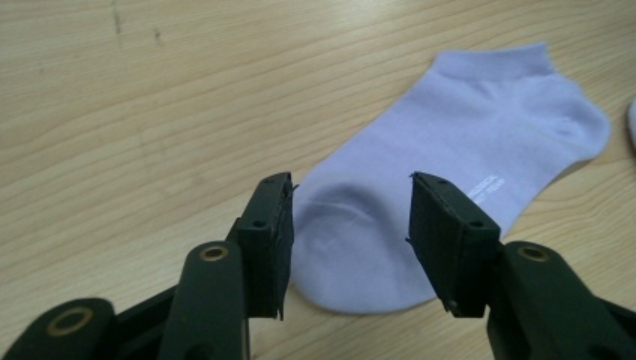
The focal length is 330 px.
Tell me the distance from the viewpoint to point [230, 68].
Approximately 7.3 in.
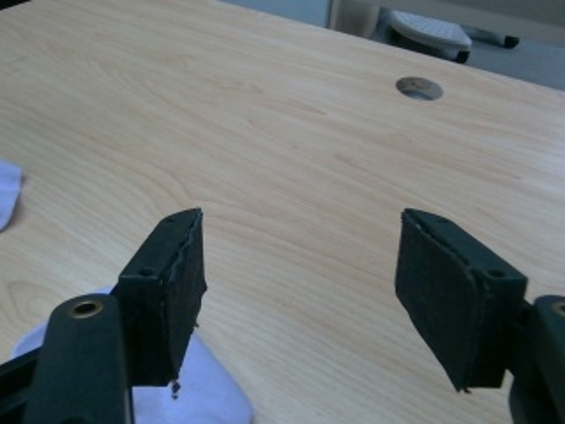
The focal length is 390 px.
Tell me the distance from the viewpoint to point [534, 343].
Approximately 2.6 in.
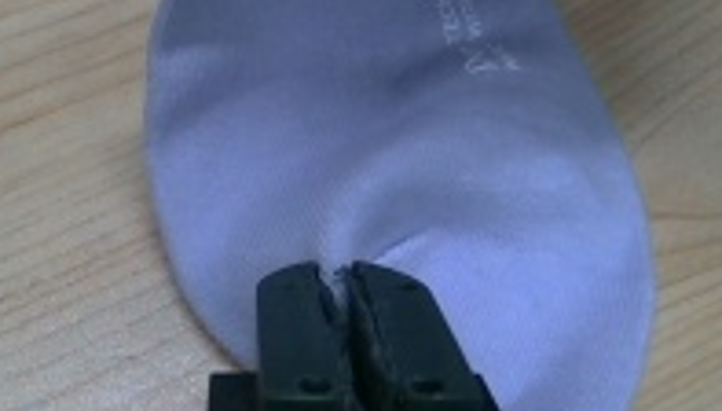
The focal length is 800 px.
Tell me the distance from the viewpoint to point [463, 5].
Approximately 5.3 in.
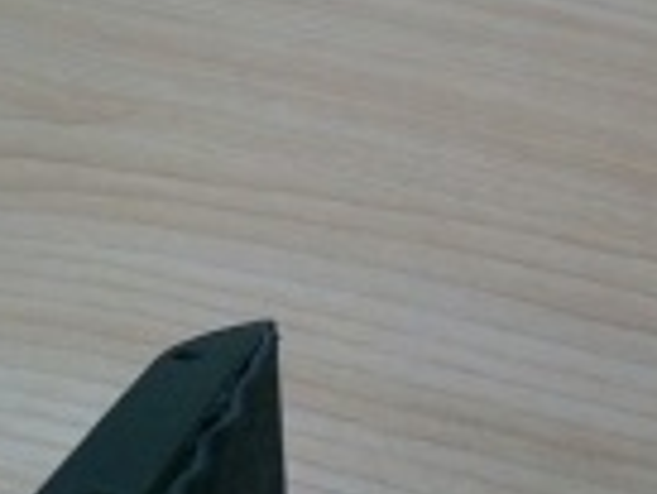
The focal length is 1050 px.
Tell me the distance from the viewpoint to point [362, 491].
Approximately 6.8 in.
